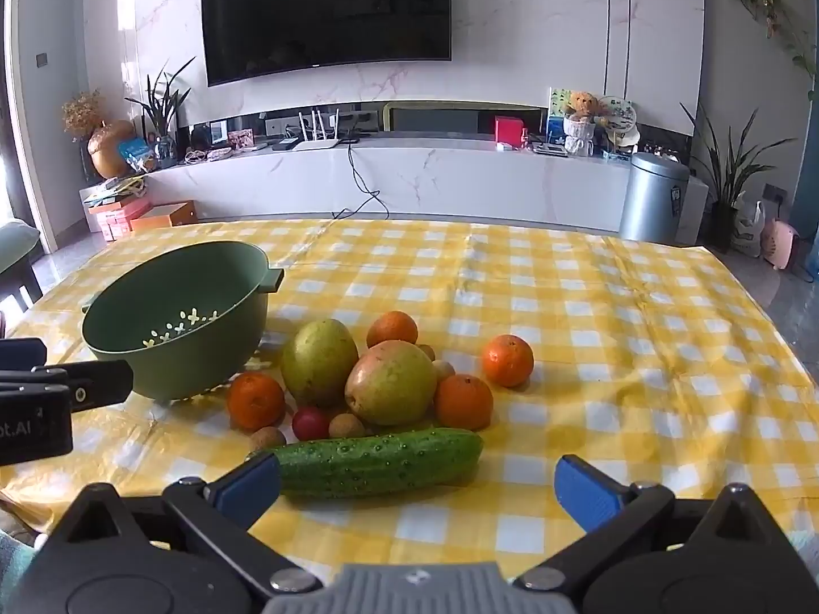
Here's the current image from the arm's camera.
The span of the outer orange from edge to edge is 5 cm.
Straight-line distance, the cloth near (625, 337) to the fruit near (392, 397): 27 cm.
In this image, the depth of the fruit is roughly 30 cm.
